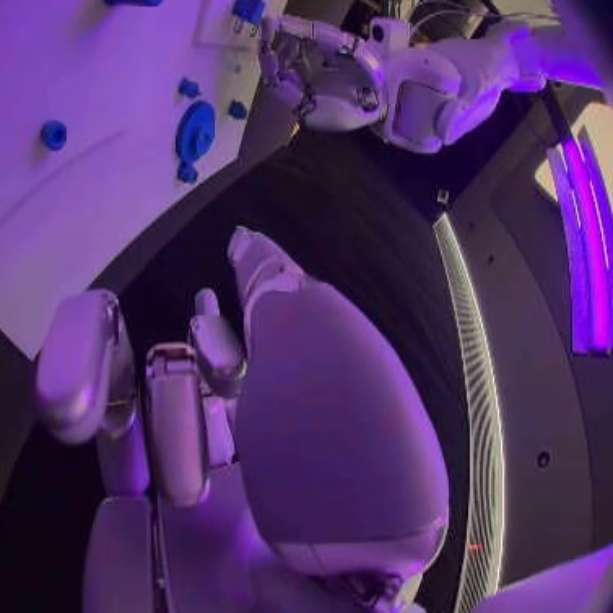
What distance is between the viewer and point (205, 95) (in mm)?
186

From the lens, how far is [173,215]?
25.9 centimetres

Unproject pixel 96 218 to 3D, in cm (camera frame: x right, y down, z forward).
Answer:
(-17.1, -6.5, 12.3)

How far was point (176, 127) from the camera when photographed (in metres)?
0.17

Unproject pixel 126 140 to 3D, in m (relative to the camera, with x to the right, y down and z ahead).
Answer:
(-0.139, -0.114, 0.119)

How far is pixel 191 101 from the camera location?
17.1cm

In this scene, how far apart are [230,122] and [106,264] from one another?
23.4cm

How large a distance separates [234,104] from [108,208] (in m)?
0.20

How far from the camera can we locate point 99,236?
13.4 centimetres

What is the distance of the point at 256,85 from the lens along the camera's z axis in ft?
0.90

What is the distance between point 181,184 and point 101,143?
5.68 inches

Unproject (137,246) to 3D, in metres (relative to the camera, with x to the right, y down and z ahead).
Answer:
(-0.198, -0.063, 0.206)

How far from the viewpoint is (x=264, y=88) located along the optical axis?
0.30 metres

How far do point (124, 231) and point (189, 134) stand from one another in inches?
4.26

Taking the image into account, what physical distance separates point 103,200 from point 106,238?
35 mm

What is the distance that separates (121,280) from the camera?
0.20 meters

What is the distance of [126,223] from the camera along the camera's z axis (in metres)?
0.17
